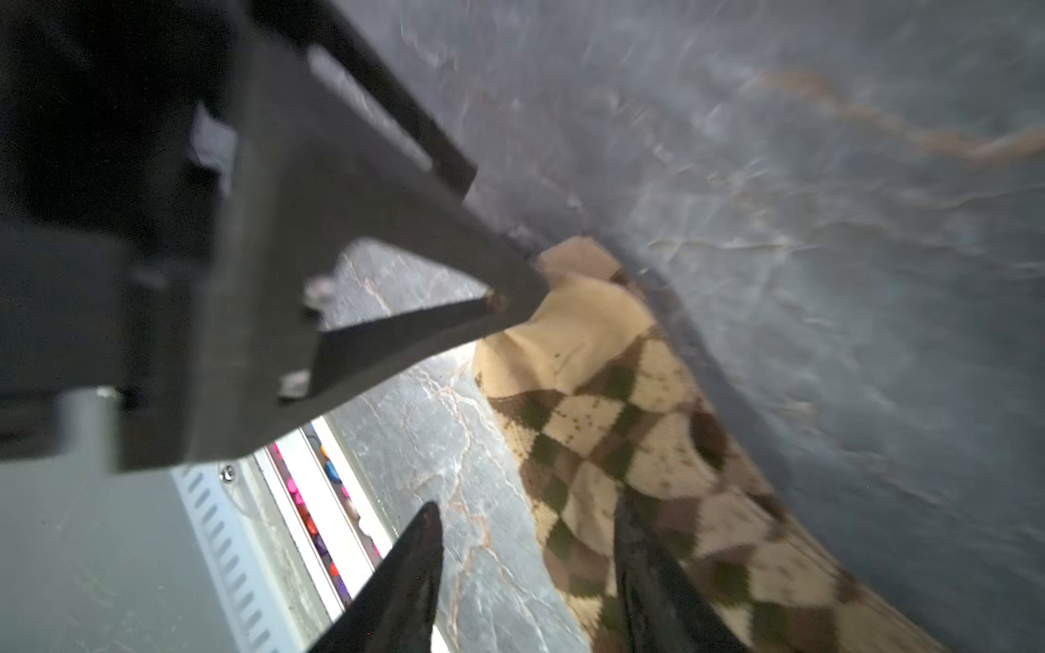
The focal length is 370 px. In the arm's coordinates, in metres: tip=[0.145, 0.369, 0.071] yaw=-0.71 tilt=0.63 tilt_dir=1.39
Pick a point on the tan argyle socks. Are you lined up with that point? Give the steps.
Tan argyle socks: pixel (621, 431)
Where the gripper would land if lowered vertically: (566, 474)
Offset right in the image ≈ 0.020 m
Offset up in the image ≈ 0.017 m
Image right, in the arm's axes = (cos(yaw), sin(yaw)) = (cos(-0.71), sin(-0.71)) = (0.758, -0.652)
Image up, in the arm's axes = (-sin(yaw), cos(yaw)) = (0.652, 0.758)
Move = offset right × image right + offset up × image up = 0.020 × (0.758, -0.652) + 0.017 × (0.652, 0.758) = (0.026, 0.000) m
New position = tip + move = (0.145, 0.369) + (0.026, 0.000) = (0.171, 0.369) m
Distance to move = √(0.026² + 0.000²) = 0.026 m
Lined up (within 0.02 m)? 0.026 ≥ 0.02, so no
